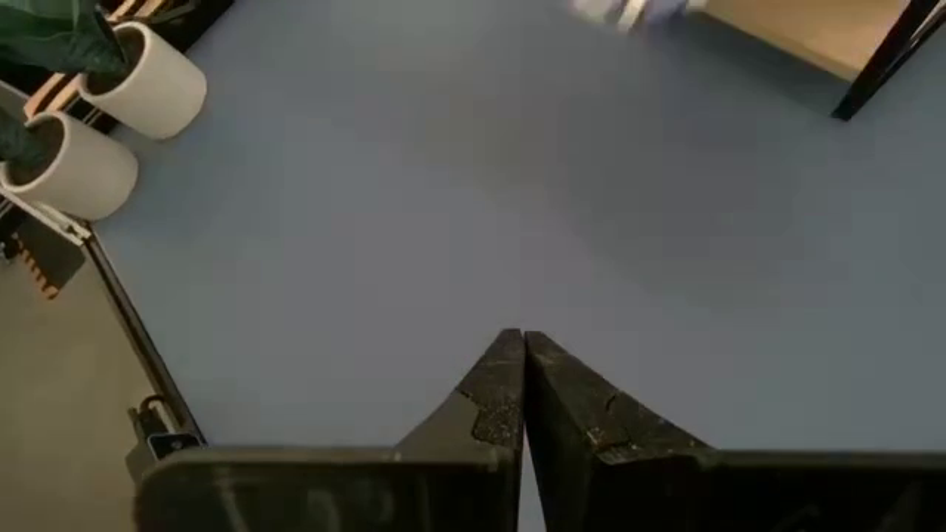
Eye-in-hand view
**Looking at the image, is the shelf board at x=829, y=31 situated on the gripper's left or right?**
right

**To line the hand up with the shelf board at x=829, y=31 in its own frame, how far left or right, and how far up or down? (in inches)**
9.0 right, then 3.7 up

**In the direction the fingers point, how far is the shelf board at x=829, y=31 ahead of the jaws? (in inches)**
10.3

